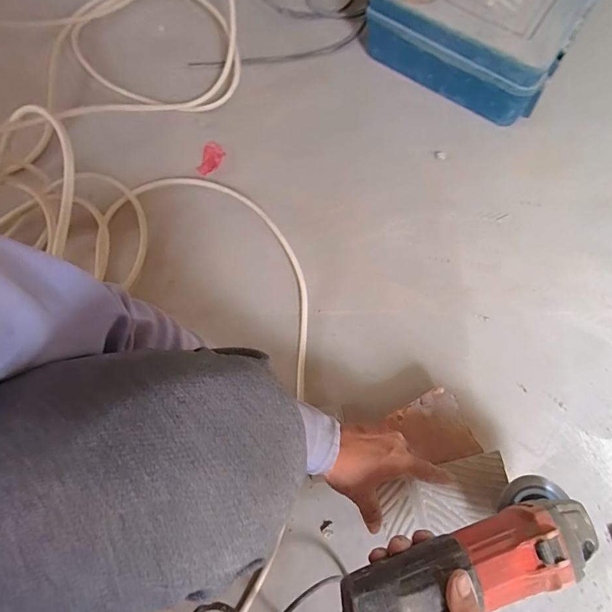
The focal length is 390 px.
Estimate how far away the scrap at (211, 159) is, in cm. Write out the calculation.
Edge pixels: (214, 142), (204, 177)
Actual span: about 6.0 cm
Span in pixels = sqrt((214 - 204)^2 + (177 - 142)^2) = 36 px
Distance = focal length * actual span / span in pixels = 390 * 6.0 / 36 = 65.0 cm
